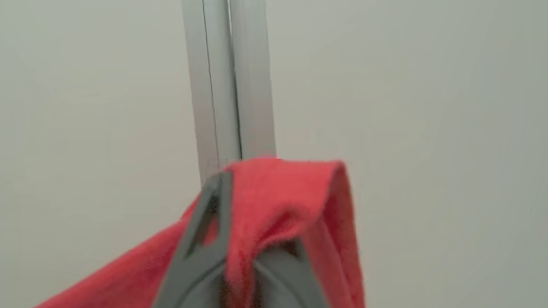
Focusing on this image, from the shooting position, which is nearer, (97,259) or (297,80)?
(297,80)

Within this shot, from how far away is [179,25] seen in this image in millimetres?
428

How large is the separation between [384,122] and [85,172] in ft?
0.936

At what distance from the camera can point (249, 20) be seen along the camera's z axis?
0.423 metres

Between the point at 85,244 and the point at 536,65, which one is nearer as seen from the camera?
the point at 536,65

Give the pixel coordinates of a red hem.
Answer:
(297, 189)

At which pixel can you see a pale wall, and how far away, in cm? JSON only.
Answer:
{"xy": [544, 63], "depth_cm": 36.7}

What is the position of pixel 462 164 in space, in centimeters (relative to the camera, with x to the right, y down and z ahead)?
(15.1, 0.9, 38.2)

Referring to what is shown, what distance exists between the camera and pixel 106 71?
0.444 meters

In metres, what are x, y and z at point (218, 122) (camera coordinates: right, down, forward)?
(-0.051, -0.029, 0.421)

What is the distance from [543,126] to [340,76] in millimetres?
162

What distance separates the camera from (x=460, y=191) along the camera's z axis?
384 millimetres

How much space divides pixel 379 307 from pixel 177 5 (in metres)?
0.327

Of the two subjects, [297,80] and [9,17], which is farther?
[9,17]

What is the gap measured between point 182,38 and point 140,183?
0.143 meters

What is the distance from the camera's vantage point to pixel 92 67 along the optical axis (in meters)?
0.447

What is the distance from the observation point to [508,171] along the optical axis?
376 mm

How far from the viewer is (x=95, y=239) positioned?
451mm

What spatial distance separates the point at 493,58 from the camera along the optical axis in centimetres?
37.3
